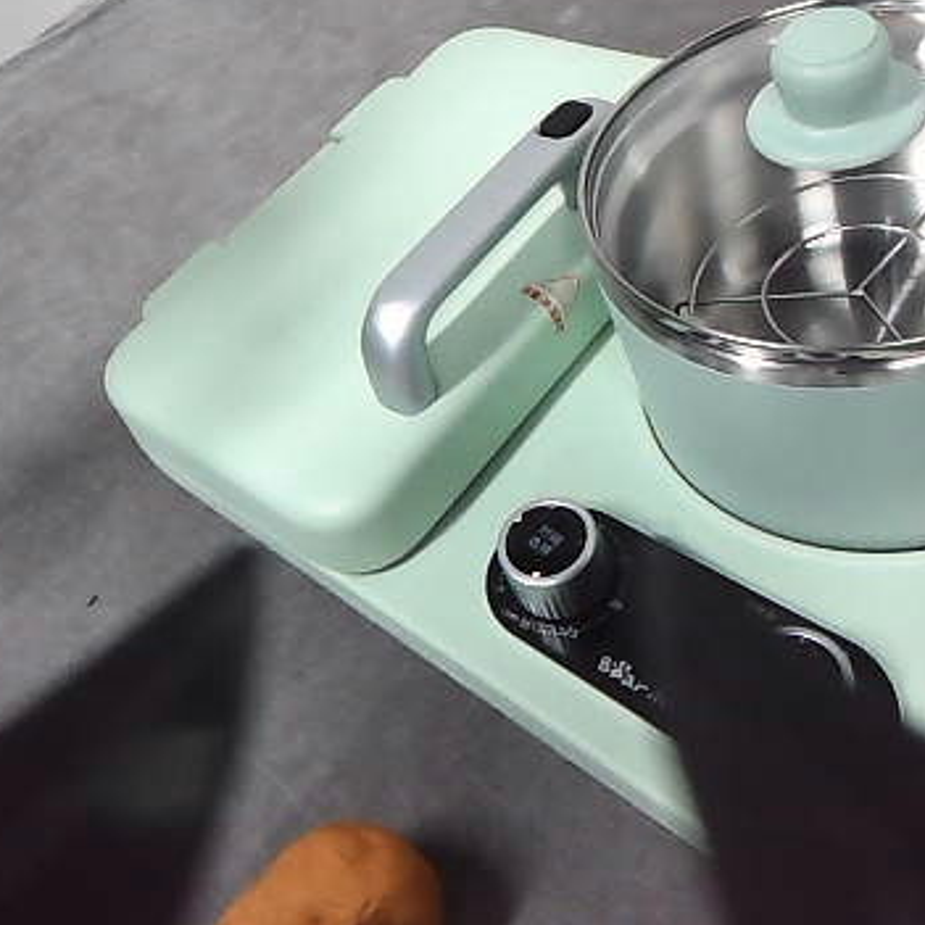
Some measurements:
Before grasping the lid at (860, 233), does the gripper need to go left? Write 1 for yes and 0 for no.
0
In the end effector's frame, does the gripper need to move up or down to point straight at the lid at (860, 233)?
down
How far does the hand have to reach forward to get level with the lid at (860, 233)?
approximately 25.9 centimeters
